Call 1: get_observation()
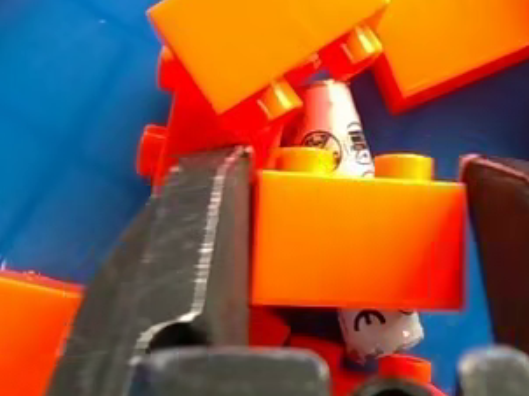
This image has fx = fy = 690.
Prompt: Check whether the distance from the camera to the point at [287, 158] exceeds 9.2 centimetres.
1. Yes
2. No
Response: 1. Yes

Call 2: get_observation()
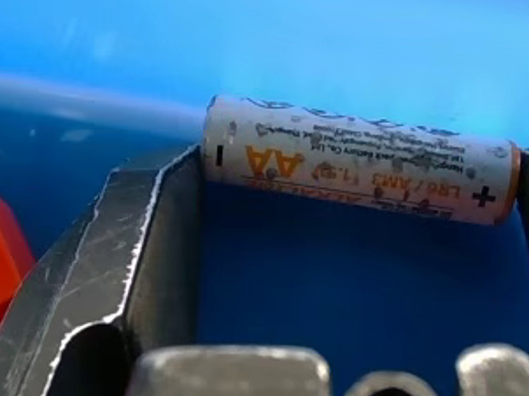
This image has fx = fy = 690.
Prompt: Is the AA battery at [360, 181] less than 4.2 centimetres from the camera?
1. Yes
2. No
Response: 2. No

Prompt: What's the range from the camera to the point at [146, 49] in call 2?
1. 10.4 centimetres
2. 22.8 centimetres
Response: 1. 10.4 centimetres

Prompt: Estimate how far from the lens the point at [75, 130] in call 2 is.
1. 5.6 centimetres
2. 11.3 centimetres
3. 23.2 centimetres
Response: 2. 11.3 centimetres

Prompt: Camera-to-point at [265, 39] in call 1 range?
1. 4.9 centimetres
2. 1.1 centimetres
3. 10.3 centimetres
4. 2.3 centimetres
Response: 3. 10.3 centimetres

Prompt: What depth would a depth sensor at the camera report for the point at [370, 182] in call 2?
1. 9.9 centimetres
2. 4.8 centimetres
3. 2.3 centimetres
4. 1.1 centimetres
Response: 1. 9.9 centimetres

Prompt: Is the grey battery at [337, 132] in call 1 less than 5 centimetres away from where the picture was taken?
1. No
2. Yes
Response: 1. No

